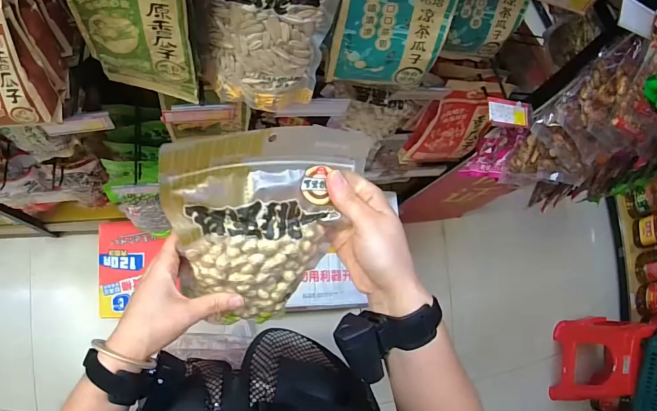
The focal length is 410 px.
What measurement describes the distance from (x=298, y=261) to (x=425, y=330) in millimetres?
132

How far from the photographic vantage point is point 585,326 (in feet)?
5.44

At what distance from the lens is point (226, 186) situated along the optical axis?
315 millimetres

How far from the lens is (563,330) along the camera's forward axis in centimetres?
165.9

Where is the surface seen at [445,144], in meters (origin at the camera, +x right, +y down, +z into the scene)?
(0.238, -0.118, 0.783)

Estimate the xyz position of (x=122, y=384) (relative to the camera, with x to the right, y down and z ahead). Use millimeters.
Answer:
(-174, 162, 301)

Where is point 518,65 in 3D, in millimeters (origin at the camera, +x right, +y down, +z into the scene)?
(577, -389, 1044)

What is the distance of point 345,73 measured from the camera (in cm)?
47.8

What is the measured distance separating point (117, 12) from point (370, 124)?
49.3cm

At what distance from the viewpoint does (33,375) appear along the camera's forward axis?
104.6 cm

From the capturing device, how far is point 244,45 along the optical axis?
0.41 m

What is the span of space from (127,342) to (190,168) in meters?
0.17

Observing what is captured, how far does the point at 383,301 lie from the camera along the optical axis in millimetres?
353

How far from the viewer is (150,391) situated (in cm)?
33.8

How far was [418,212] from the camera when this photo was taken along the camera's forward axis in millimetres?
1323

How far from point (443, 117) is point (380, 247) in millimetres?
458
